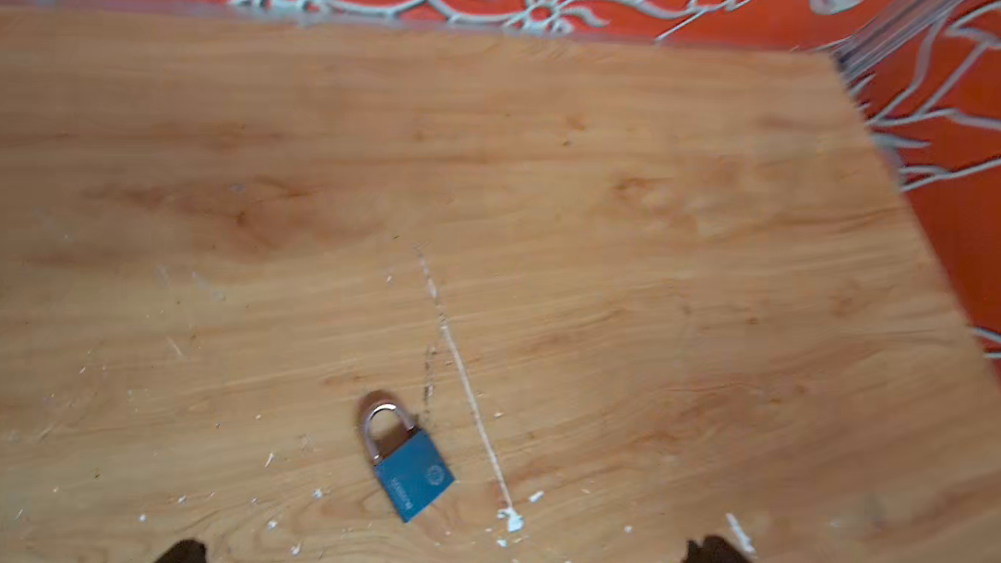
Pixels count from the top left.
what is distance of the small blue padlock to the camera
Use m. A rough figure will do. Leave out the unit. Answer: 0.29
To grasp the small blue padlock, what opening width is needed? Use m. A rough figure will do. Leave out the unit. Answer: 0.04
